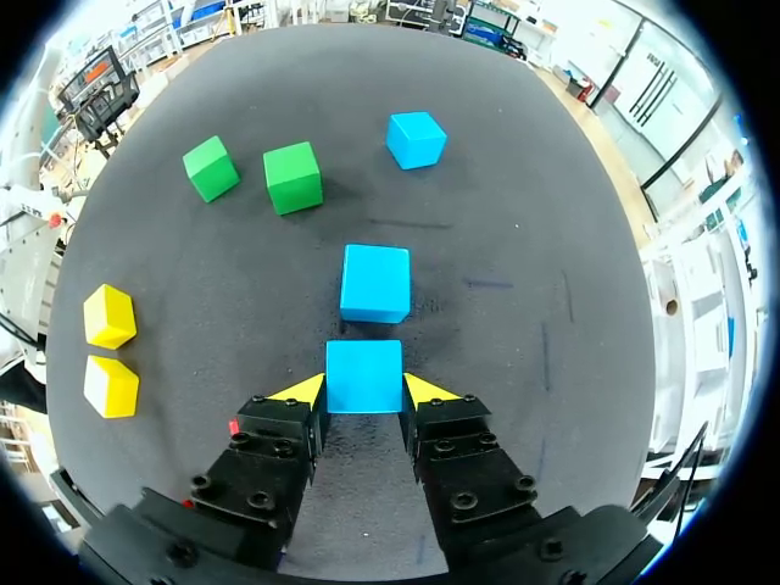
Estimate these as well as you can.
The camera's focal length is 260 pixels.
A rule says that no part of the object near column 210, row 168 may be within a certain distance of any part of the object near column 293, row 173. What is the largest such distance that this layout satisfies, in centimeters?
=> 3 cm
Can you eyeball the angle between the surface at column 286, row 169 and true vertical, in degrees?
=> 89°
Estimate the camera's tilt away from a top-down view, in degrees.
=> 18°
